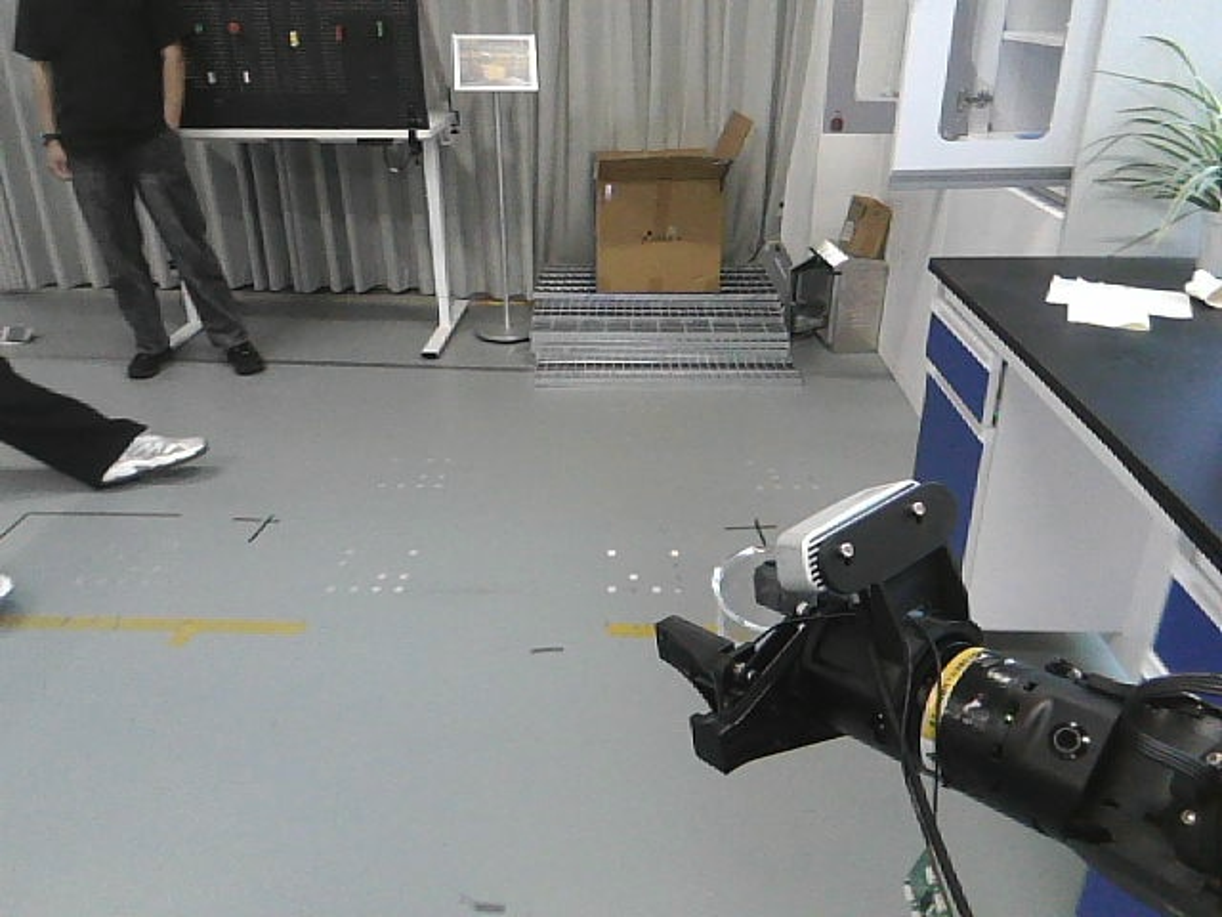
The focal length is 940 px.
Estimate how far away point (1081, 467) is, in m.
1.81
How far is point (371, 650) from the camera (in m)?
2.11
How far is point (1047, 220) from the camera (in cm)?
212.3
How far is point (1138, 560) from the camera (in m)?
1.85
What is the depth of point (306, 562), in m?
2.32
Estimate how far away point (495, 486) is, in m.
2.72
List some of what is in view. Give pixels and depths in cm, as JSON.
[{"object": "green potted plant", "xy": [1169, 151], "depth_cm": 187.3}, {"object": "lab bench with blue drawers", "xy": [1070, 447], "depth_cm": 179.7}, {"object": "white paper towels", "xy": [1093, 302], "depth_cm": 176.3}]
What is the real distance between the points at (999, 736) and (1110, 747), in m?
0.04
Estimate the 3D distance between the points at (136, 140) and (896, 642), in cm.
338.5
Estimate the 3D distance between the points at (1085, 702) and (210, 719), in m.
1.87
